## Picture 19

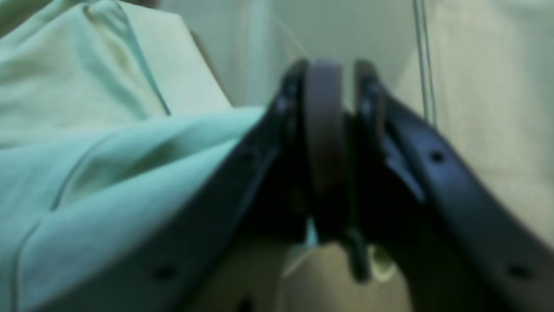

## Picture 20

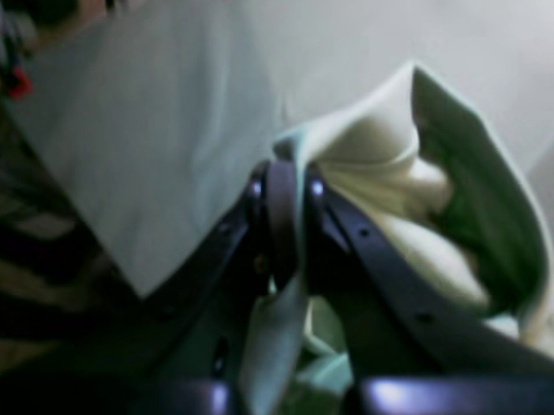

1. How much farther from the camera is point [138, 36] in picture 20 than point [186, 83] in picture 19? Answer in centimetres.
9.5cm.
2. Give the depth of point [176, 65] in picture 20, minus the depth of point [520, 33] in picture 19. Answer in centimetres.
5.2cm.
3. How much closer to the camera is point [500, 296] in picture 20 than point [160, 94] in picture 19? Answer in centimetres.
10.0cm.
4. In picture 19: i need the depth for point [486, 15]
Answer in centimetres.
32.2cm.
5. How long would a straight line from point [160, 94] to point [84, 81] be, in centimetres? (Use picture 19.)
4.5cm.
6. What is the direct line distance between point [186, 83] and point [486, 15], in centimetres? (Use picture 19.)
23.9cm.
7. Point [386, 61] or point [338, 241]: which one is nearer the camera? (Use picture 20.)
Point [338, 241].
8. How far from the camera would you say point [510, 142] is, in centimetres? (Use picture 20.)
26.8cm.
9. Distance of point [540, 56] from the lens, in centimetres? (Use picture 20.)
29.4cm.
